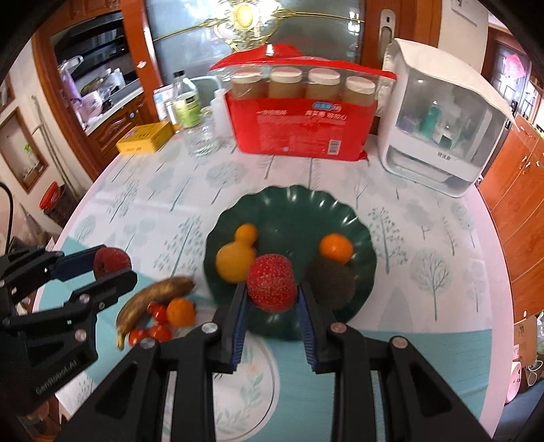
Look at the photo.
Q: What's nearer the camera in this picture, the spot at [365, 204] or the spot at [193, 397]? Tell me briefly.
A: the spot at [193, 397]
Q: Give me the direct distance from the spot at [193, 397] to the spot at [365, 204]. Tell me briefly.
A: Best guess: 37.5 centimetres.
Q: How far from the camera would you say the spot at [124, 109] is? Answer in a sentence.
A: Its depth is about 102.4 centimetres.
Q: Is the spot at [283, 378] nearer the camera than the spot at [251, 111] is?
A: Yes.
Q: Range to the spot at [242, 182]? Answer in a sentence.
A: The camera is 39.2 centimetres from the spot at [242, 182].
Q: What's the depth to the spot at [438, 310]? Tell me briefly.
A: Approximately 23.3 centimetres.
